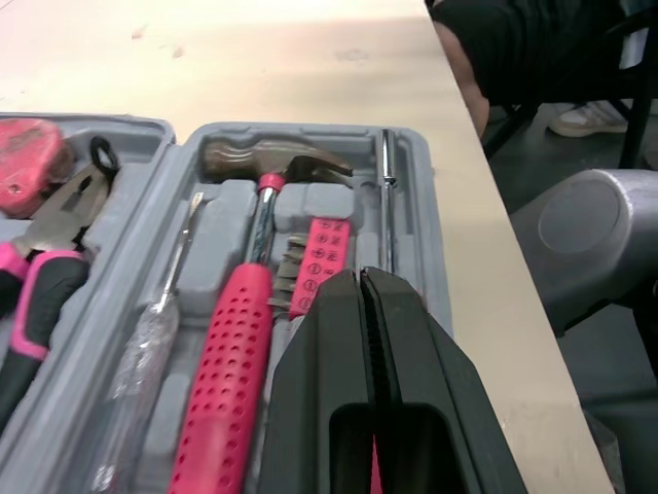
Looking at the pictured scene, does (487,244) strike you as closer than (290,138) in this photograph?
Yes

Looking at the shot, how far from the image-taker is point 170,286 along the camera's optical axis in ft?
0.49

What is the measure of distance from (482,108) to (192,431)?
83.7 cm

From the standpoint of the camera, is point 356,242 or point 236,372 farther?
point 356,242

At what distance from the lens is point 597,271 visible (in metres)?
0.27

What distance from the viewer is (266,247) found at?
16.3 centimetres

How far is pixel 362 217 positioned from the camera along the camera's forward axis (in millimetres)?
173

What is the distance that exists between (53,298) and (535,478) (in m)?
0.17

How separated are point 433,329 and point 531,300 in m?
0.11

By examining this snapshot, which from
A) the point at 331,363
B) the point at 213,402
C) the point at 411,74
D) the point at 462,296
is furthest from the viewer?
the point at 411,74

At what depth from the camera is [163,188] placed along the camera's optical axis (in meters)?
0.18

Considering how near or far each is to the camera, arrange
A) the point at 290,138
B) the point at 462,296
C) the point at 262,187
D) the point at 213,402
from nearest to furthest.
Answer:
the point at 213,402 < the point at 462,296 < the point at 262,187 < the point at 290,138

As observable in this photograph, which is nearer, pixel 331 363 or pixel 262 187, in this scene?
pixel 331 363

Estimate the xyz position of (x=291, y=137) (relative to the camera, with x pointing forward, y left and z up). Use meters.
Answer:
(0.206, 0.019, 0.057)

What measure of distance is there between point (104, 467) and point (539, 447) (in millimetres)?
132

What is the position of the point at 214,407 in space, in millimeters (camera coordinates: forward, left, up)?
(118, 34, -46)

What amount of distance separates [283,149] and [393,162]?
5.3 cm

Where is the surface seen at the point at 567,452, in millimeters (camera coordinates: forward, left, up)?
(126, -75, -64)

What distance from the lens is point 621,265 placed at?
25.7 centimetres

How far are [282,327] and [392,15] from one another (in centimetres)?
31.4

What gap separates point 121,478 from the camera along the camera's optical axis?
11.4 centimetres

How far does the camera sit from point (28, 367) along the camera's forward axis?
13.0 centimetres

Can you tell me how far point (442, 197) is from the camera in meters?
0.20
